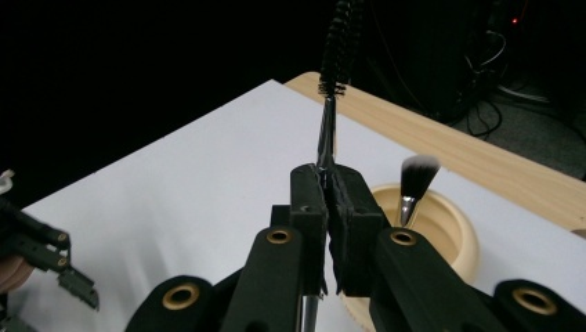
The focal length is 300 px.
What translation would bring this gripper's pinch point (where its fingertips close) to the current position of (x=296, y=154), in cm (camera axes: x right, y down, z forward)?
(-0.3, -2.4, 33.3)

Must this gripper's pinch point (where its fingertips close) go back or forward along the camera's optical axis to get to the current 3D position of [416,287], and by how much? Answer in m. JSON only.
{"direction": "back", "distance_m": 0.058}

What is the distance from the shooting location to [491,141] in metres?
1.318

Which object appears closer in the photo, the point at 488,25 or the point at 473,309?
the point at 473,309

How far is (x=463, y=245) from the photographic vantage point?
0.642 feet

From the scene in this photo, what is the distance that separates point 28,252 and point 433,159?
1.078 feet

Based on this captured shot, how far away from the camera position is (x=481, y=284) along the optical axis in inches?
10.48

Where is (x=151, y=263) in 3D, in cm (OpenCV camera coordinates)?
(-16.8, 11.6, 35.6)

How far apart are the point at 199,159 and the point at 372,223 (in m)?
0.440

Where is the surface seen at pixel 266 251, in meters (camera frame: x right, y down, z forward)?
(-0.006, 0.019, 0.066)

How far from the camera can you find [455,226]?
21.7 centimetres

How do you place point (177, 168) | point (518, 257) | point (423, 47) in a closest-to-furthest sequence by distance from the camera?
point (518, 257), point (177, 168), point (423, 47)

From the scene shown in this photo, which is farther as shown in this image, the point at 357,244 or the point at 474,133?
the point at 474,133

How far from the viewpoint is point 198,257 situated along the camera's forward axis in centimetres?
34.8

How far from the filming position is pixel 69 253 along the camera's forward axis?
0.259m

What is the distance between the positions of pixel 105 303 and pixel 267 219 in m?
0.200

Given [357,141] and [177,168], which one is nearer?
[357,141]

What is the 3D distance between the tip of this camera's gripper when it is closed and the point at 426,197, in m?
0.159

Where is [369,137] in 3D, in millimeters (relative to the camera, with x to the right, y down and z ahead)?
(112, -41, 438)

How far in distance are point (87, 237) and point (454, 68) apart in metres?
1.382

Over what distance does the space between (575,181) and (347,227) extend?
41.5 cm

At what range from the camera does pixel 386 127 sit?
482 mm

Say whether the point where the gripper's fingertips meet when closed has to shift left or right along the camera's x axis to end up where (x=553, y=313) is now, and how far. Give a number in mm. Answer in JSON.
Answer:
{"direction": "right", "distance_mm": 36}

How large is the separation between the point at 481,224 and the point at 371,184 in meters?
0.124

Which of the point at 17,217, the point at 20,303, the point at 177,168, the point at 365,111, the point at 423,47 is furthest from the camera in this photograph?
the point at 423,47

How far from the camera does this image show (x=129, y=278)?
34.6cm

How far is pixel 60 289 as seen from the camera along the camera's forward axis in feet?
1.162
